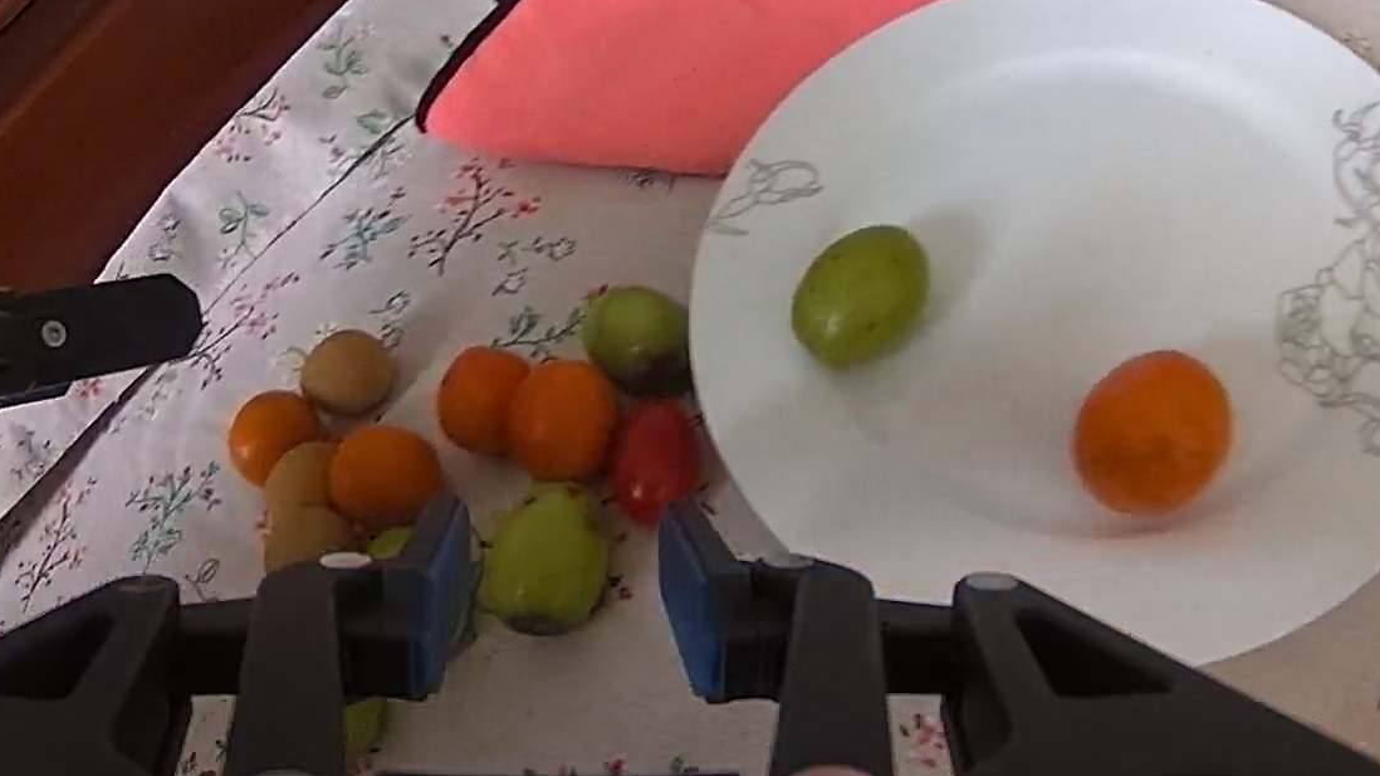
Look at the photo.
- Would taping a card over the left half of the image leave the white plate at (1122, 166) mostly uncovered?
- yes
- Which side of centre, right or left, is the only one the part of the white plate at (1122, 166) is absent from?
- left
